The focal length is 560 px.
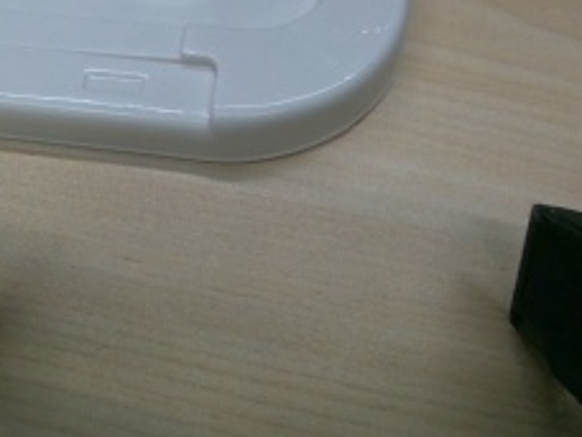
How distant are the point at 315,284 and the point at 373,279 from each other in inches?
0.43

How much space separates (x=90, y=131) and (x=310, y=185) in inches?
1.73

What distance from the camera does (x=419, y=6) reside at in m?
0.135

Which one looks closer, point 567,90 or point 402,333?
point 402,333

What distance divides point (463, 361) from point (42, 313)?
7.3 centimetres

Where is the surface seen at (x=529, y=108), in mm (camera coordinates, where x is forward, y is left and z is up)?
(127, -50, 24)

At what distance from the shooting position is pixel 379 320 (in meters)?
0.102

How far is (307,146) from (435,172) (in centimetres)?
2.6

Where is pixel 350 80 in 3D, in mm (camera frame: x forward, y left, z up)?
(108, -11, 26)

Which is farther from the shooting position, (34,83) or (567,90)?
(567,90)

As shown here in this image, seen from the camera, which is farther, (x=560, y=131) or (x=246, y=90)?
(x=560, y=131)

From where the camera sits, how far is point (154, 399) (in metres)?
0.090

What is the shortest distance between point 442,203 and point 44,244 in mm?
76

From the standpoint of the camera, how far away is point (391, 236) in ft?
0.358

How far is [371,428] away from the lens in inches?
3.73

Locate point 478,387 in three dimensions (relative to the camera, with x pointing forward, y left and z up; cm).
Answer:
(10.0, -3.0, -2.8)

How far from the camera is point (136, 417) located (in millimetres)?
89

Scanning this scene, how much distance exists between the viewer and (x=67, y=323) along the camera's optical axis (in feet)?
0.304

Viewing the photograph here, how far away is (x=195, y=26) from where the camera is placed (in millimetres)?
108

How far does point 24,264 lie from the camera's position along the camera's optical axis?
0.095 m
